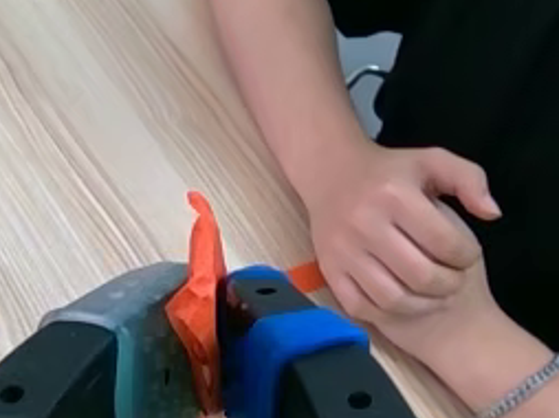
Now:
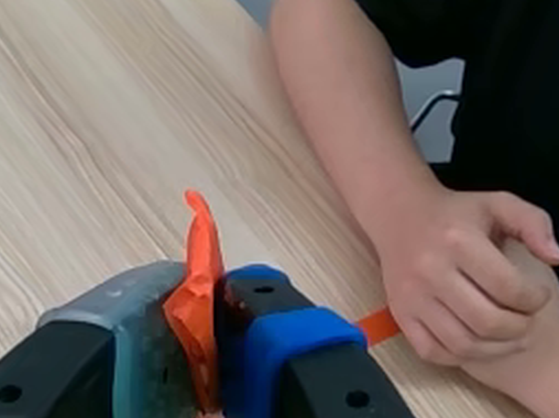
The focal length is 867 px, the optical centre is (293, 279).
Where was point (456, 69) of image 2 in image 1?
[390, 42]
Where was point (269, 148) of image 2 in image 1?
[199, 93]
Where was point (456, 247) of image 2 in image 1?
[392, 201]
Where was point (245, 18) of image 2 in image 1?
out of view
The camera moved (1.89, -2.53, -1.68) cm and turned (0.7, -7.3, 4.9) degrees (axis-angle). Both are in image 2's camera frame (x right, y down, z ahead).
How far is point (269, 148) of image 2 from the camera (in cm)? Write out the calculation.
Match in image 1: (199, 93)
Lens distortion: small
Without the rotation = (199, 93) rotated by (-0.7, 7.3, -4.9) degrees = (295, 109)
Disparity in y = 109 - 148 = -39 px
Pixels from centre = 109 - 279 = -170 px
Depth = (focal length * move down - pixels from centre * move ahead) / disparity = (867 * (-2.53) - (-170) * (-1.68)) / (-39) = (-2193.51 - 285.6) / (-39) = -2479.11 / (-39) = 63.6 cm
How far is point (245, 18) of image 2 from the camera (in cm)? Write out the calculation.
Match in image 1: out of view, so can't triangulate
Depth ≈ 73.2 cm
